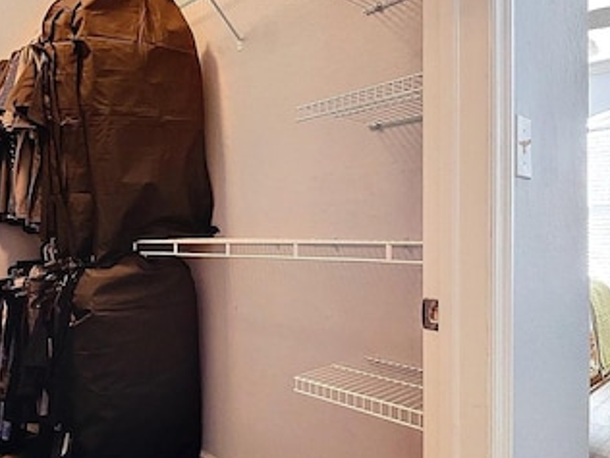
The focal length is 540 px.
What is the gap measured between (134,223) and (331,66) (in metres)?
0.81

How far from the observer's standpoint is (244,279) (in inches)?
72.7

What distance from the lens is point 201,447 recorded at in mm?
2004

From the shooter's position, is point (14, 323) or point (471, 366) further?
point (14, 323)

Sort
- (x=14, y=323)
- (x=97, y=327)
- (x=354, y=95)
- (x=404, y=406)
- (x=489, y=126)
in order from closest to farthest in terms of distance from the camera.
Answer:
(x=489, y=126) → (x=404, y=406) → (x=354, y=95) → (x=97, y=327) → (x=14, y=323)

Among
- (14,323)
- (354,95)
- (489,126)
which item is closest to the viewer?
(489,126)

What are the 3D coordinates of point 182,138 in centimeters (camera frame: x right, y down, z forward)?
(-41, -31, 187)

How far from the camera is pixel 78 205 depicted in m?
1.75

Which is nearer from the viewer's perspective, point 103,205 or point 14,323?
point 103,205

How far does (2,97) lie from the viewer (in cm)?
217

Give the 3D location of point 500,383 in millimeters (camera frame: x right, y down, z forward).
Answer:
(307, 241, 822)

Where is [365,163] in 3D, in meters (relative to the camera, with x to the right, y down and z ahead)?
(0.17, -0.18, 1.46)

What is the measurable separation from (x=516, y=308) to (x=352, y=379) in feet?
1.96

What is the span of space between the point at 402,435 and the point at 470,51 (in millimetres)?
964

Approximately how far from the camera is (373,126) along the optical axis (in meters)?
1.43

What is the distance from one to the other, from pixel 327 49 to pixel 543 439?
1145 mm

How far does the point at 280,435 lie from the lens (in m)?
1.71

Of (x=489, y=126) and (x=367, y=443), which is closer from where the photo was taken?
(x=489, y=126)

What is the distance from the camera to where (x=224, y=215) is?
1.94 meters

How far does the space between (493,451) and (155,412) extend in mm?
1272

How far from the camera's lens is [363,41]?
1465 mm

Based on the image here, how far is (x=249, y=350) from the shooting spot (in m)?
1.82

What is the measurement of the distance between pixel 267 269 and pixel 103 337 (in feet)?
1.77
